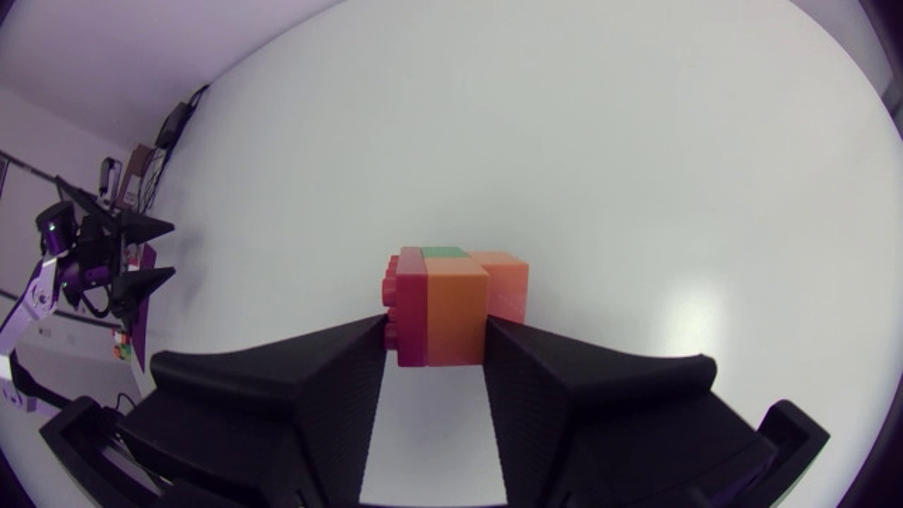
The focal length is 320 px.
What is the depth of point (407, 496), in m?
0.186
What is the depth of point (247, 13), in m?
0.471
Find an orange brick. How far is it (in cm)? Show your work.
Pixel: (456, 275)
Edges: (428, 312), (487, 310)
Size in pixels = √((487 − 428)² + (312 − 310)²) = 59 px
Actual size ≈ 1.9 cm
Distance from the camera = focal length × actual size ÷ size in pixels = 320 × 1.9 ÷ 59 = 10.3 cm
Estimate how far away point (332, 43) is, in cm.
39.9
